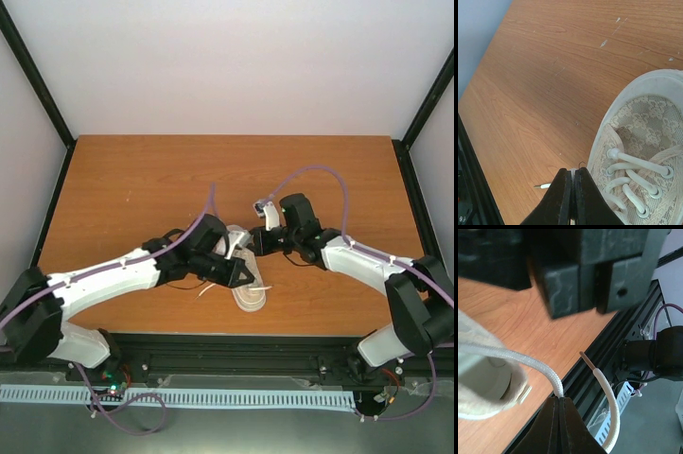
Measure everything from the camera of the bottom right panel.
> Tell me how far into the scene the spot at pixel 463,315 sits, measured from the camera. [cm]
Estimated at 13.3 cm.
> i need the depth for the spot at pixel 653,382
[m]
0.513 m from the camera.
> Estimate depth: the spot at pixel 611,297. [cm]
I'd estimate 4.7 cm.
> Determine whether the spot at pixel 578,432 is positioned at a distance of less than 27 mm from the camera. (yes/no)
No.
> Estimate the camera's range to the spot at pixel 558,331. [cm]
Estimated at 28.4 cm.
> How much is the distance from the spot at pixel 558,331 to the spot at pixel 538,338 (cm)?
About 3.8 cm.
